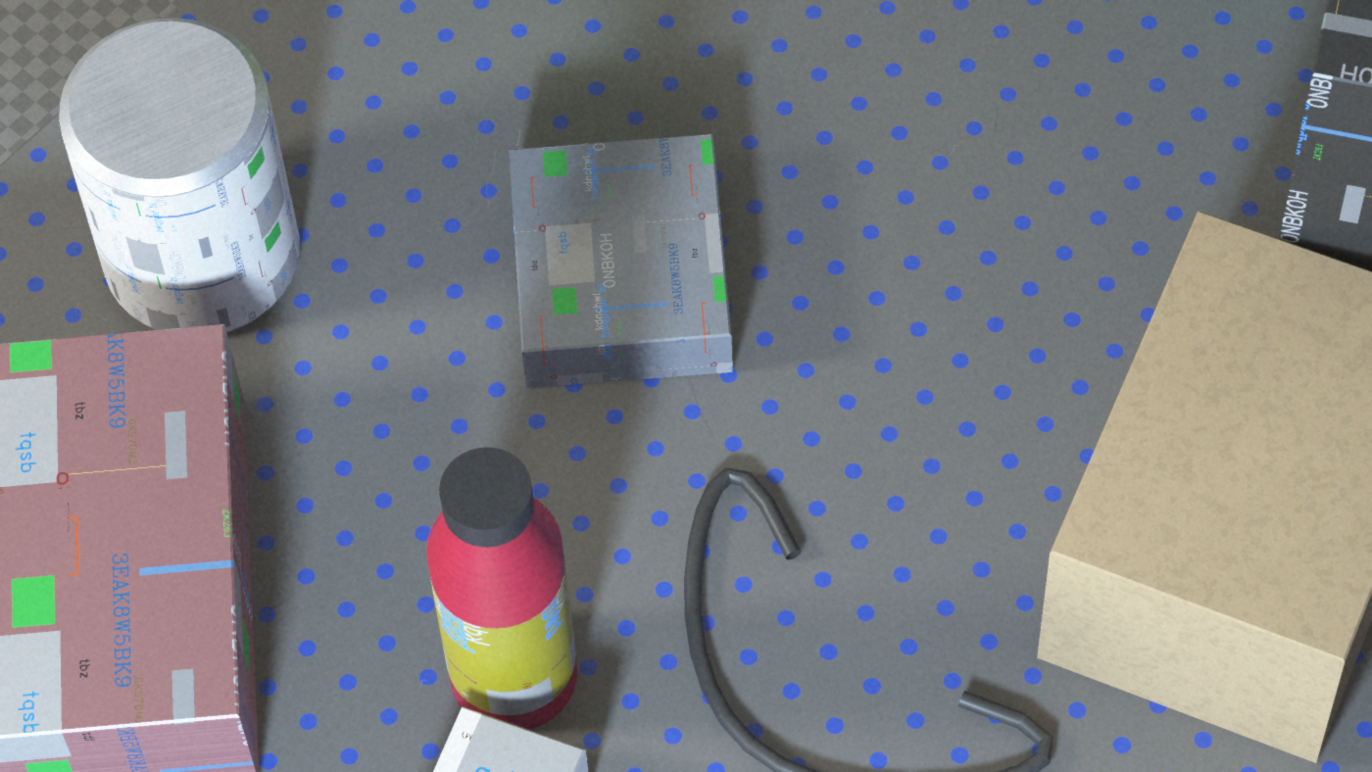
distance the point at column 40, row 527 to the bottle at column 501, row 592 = 0.18 metres
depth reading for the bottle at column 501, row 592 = 1.35 metres
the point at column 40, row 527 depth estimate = 1.42 metres
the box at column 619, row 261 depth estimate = 1.50 metres
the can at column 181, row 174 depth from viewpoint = 1.42 metres
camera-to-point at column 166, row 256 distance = 1.46 metres
